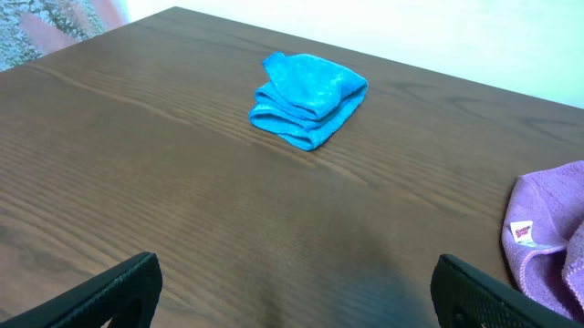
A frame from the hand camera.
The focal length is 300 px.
After exchanging the two side halves of this picture, would the left half contain the tag located at <522, 227>? yes
In a top-bottom mirrored copy of this photo, which side shows the tag located at <522, 227>, left or right? right
